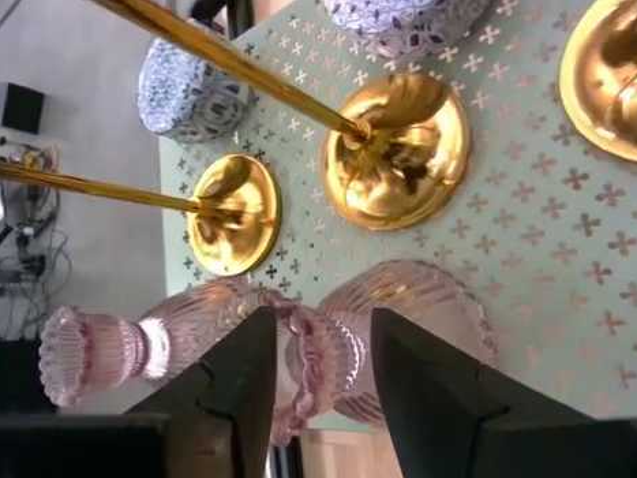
In this image, the green stand seen at column 554, row 258 sits on the gripper's right.
For the arm to point straight at the green stand seen at column 554, row 258, its up/down shift in the gripper's own frame is 0.2 cm up.
Seen from the camera, the green stand seen at column 554, row 258 lies at a depth of 14.7 cm.
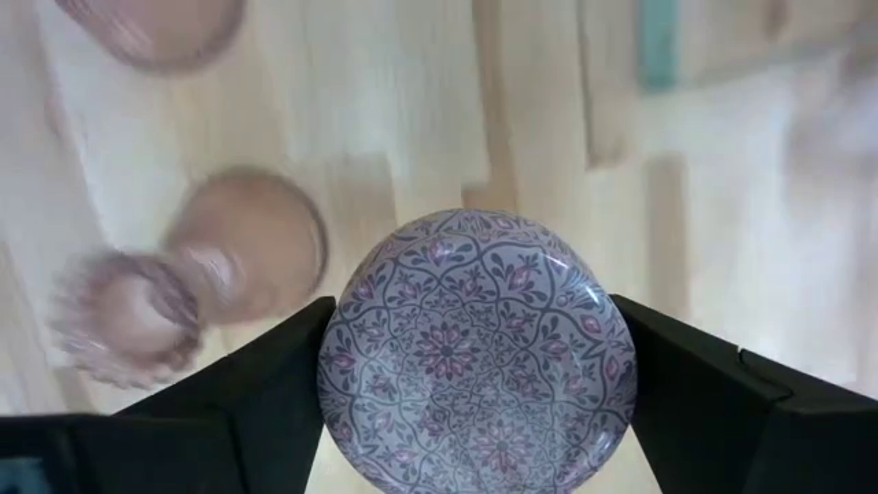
Seen from the camera, the squat lavender patterned holder seen at column 475, row 349 lies at a depth of 8.8 cm.
